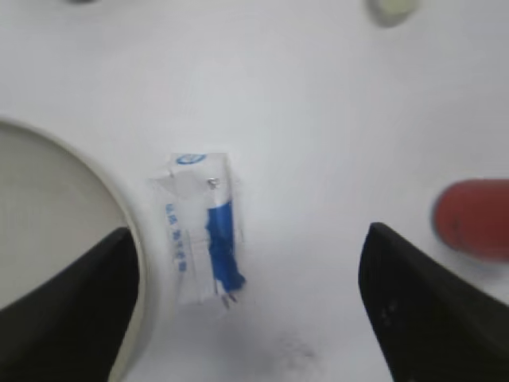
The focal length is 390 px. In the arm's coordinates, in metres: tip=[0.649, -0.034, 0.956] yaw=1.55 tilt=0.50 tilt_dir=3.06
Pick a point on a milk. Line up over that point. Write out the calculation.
Milk: pixel (201, 230)
Going straight down, the gripper lands at: (239, 226)
Gap right in the picture ≈ -0.028 m
Gap up in the picture ≈ -0.003 m
Picture right, in the arm's axes = (cos(yaw), sin(yaw)) = (cos(1.55), sin(1.55)) = (0.021, 1.000)
Picture up, in the arm's axes = (-sin(yaw), cos(yaw)) = (-1.000, 0.021)
Move = gap right · picture right + gap up · picture up = -0.028 · (0.021, 1.000) + (-0.003) · (-1.000, 0.021) = (0.002, -0.028) m
New position = tip + move = (0.649, -0.034) + (0.002, -0.028) = (0.651, -0.062) m
Distance to move = √(0.002² + (-0.028)²) = 0.028 m
Lined up to begin with (within 0.02 m)? 0.028 ≥ 0.02, so no
